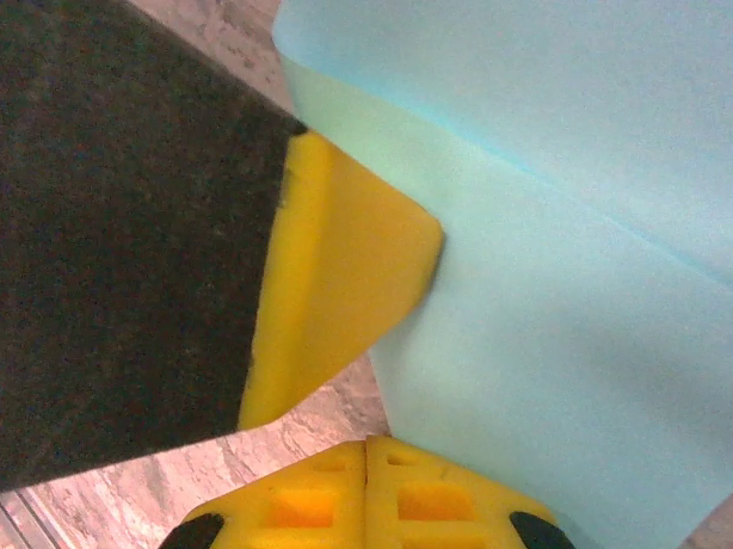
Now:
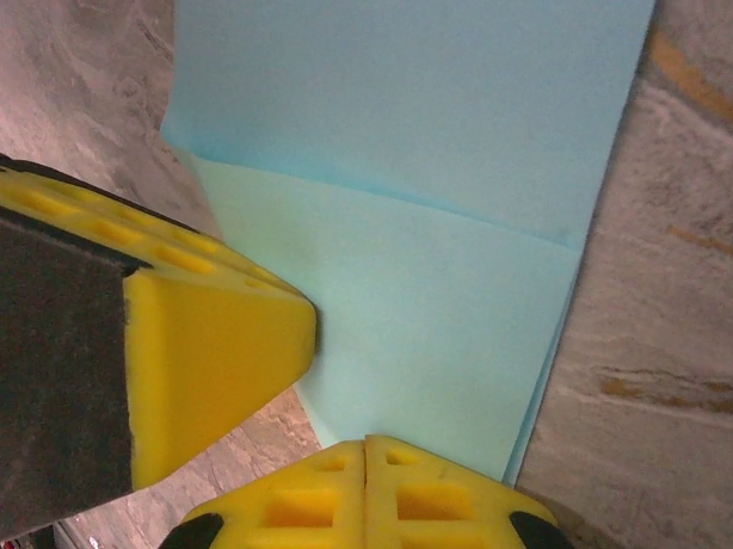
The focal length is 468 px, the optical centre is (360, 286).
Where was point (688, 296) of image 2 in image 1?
out of view
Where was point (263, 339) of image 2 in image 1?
[384, 302]
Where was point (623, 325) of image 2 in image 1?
out of view
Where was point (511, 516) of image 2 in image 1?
on the gripper
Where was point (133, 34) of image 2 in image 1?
out of view
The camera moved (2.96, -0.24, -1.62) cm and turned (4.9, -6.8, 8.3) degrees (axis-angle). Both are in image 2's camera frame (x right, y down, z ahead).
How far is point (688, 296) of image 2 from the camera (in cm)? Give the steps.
Match in image 1: out of view, so can't triangulate
Depth by eye ≈ 5.6 cm
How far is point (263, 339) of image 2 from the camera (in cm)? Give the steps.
Match in image 1: (384, 302)
Lens distortion: small
Without the rotation = (384, 302) rotated by (-4.9, 6.8, -8.3) degrees = (446, 335)
Disparity in x = 446 - 263 = 183 px
Pixels from centre = 446 - 360 = 86 px
Depth = (focal length · move right - pixels from centre · move ahead) / disparity = (468 · 2.96 - 86 · (-1.62)) / 183 = (1385.28 - (-139.32)) / 183 = 1524.6 / 183 = 8.3 cm
